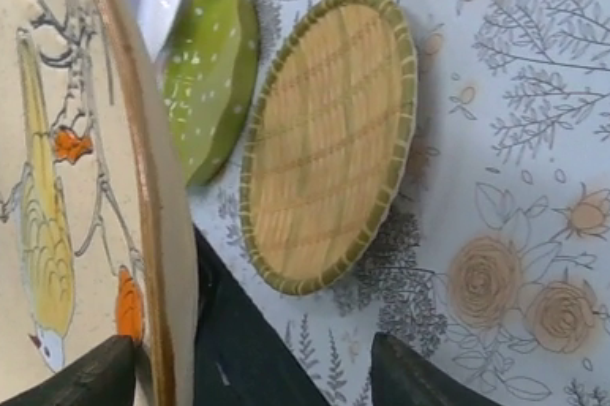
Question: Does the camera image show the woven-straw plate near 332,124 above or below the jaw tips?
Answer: Above

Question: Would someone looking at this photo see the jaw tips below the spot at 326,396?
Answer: No

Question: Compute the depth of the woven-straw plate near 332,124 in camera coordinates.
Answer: 14.6 inches

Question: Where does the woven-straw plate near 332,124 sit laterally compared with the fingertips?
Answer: Right: 1.8 inches

